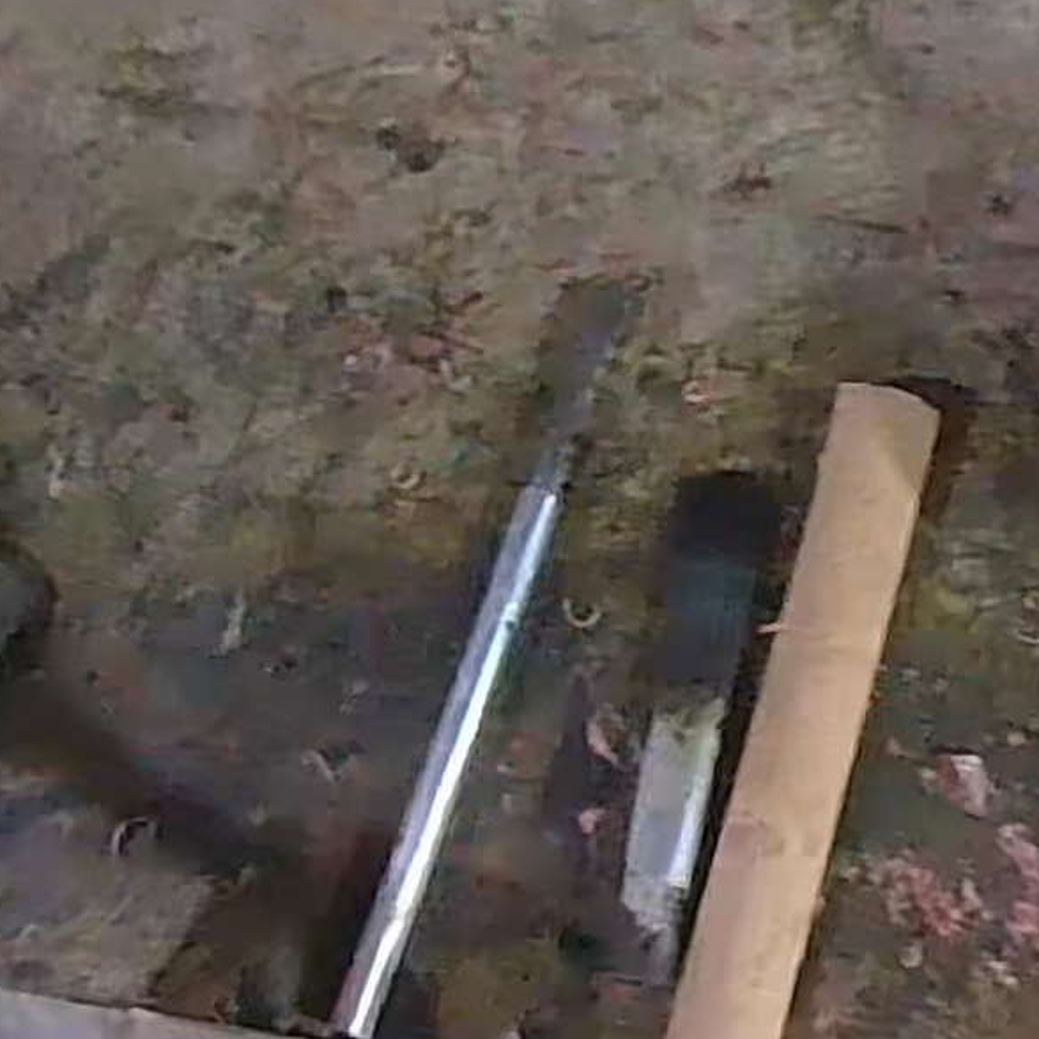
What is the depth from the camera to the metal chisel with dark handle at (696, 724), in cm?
38.9
